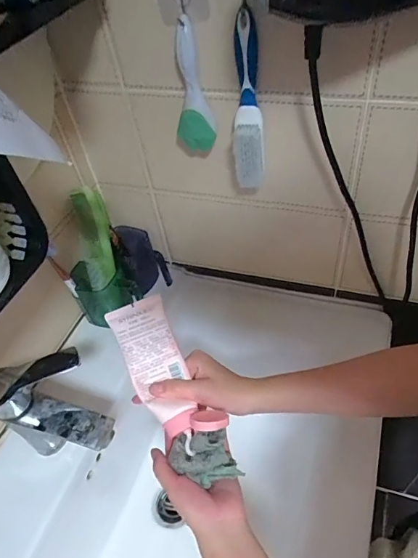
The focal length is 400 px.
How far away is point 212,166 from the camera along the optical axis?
578 millimetres

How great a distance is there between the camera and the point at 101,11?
19.33 inches

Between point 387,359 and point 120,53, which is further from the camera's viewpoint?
point 120,53

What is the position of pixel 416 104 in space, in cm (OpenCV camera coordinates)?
(22.0, -18.4, 43.6)

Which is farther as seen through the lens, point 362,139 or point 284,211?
point 284,211

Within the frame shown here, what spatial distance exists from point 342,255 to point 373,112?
8.40 inches

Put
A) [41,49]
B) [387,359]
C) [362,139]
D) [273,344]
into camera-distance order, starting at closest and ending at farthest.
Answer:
[387,359] → [362,139] → [41,49] → [273,344]

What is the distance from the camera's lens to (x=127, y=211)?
2.317 ft

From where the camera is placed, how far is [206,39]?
1.558 ft

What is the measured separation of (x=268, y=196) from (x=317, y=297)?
0.215m

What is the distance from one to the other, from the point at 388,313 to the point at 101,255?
0.474m

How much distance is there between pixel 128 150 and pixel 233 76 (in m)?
0.205

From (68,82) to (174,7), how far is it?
0.192m

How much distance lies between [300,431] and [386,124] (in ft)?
1.358

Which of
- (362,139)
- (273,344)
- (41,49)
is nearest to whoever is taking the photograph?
(362,139)

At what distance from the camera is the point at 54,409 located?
18.65 inches

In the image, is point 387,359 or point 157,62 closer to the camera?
point 387,359

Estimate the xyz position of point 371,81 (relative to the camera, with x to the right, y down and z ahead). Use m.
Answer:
(0.178, -0.213, 0.451)

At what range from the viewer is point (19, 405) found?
46.9cm

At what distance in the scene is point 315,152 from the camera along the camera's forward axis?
1.662 ft

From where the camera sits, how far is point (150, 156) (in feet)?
2.005

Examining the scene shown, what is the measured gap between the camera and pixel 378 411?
410 millimetres

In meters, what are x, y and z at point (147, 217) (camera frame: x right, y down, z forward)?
(-0.103, -0.102, 0.700)
